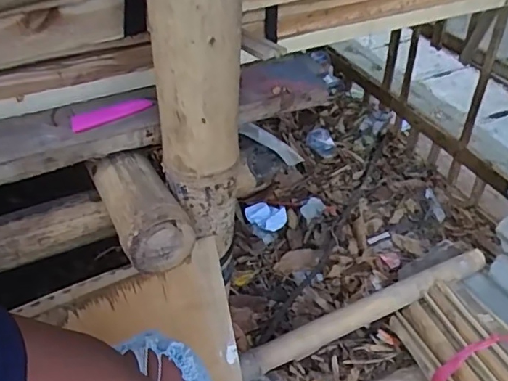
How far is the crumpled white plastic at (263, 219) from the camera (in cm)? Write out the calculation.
Endpoints: (244, 211), (287, 220)
Real span ≈ 11.2 cm
Span in the image = √((287 - 244)² + (220 - 211)²) = 44 px
Focal length ≈ 520 px
Distance from the camera = focal length × real span / span in the image = 520 × 11.2 / 44 = 132.4 cm
